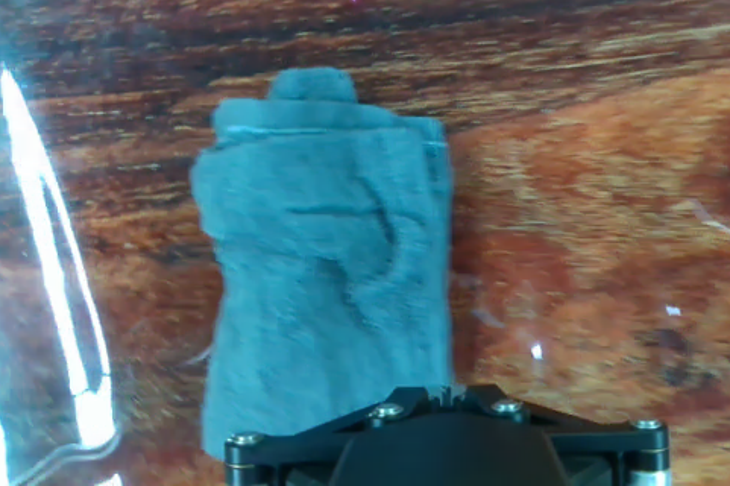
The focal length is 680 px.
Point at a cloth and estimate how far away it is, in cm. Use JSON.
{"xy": [322, 173], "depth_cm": 31.4}
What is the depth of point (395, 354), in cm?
34.0
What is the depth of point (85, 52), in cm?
35.2
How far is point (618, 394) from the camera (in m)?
0.37
